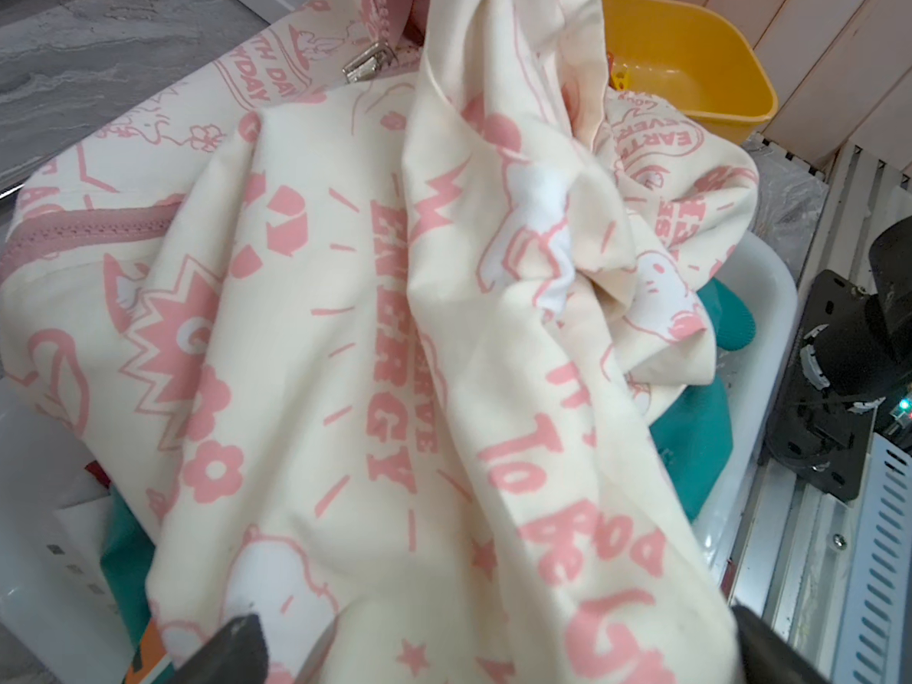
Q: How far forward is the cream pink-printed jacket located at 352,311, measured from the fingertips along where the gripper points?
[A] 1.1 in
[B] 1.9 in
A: [B] 1.9 in
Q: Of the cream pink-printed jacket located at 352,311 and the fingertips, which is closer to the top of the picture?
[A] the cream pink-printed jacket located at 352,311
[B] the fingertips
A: [A] the cream pink-printed jacket located at 352,311
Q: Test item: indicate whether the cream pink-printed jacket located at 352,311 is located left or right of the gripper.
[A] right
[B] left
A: [B] left
